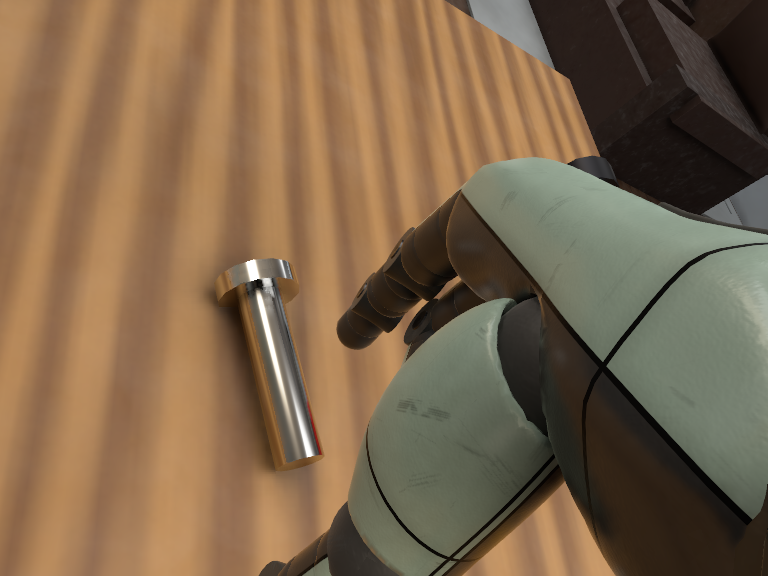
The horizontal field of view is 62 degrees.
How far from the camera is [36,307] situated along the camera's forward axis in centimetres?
27.7

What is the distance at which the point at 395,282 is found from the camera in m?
0.184

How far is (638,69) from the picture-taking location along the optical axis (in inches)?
111.23

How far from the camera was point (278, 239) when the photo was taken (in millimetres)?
384

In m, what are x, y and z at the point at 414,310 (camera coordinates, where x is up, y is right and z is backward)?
(-0.015, 0.021, -0.428)

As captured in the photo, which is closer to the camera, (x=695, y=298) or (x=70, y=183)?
(x=695, y=298)

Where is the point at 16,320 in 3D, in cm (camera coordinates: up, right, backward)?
(-1.4, -15.6, -26.9)

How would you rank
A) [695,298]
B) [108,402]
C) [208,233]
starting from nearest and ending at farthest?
1. [695,298]
2. [108,402]
3. [208,233]

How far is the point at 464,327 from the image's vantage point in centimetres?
9.4

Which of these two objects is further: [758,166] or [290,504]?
[758,166]

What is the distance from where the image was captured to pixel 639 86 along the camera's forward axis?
2801mm

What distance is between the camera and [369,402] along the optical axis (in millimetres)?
365

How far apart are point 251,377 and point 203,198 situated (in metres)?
0.110

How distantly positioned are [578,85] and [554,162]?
10.649ft

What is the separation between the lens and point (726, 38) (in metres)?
3.211

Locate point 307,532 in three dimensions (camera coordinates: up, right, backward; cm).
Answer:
(-11.6, -3.6, -30.3)

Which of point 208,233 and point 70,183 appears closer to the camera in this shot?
point 70,183

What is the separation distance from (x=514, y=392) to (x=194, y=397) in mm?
242

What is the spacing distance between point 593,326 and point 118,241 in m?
0.290

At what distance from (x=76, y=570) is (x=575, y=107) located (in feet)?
2.459

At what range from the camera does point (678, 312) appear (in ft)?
0.222

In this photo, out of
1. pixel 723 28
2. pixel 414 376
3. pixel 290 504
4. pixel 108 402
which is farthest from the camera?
pixel 723 28
